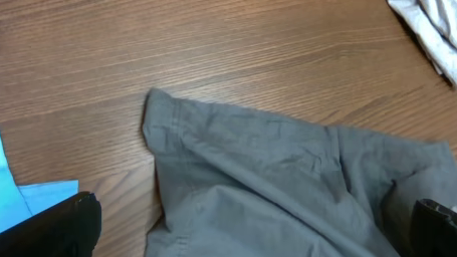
> find the forward offset of the grey cloth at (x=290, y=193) from the fingertips along the approach axis
Round it. Write numbers in words.
Twenty-seven centimetres.
> Where's the grey cloth relative to the claw, left or right?
Right.
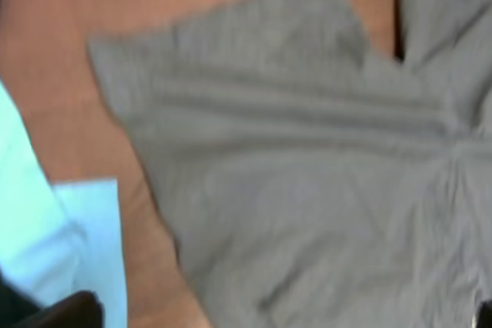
> find the forward offset of the light-blue garment at (x=50, y=225) from the fingertips along the approach axis
Round it. Write numbers in words.
Twenty-three centimetres.
> Where's the light-blue garment at (x=50, y=225) relative to the claw, left or right?
Left.
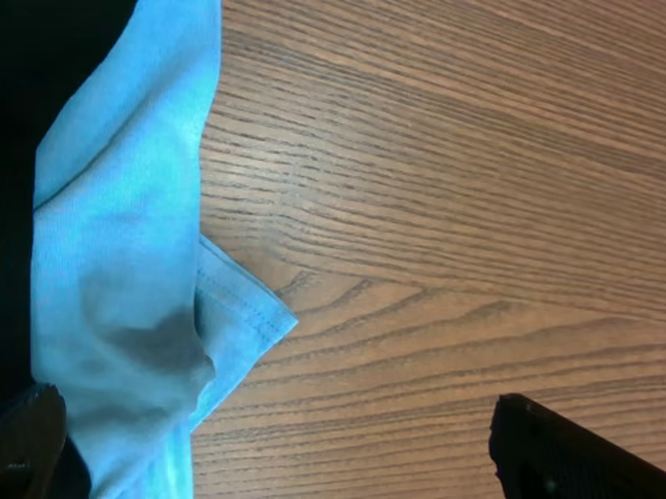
> find the forward offset of the light-blue garment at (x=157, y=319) from the fingertips along the approach axis
Round it. Write numbers in words.
Seven centimetres.
> Where's the light-blue garment relative to the claw, left or right?
Left.
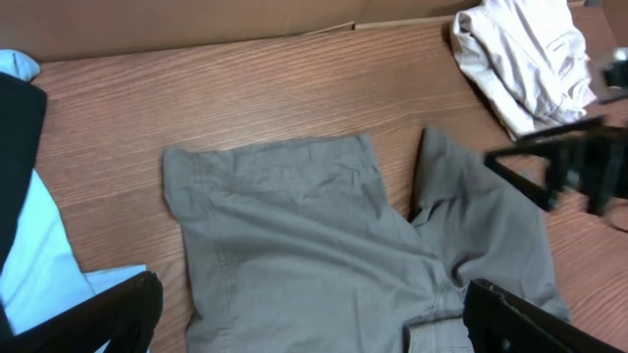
> find the forward offset of the grey cloth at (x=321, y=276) from the fingertips along the approach axis
Round it. Write numbers in words.
Twenty-four centimetres.
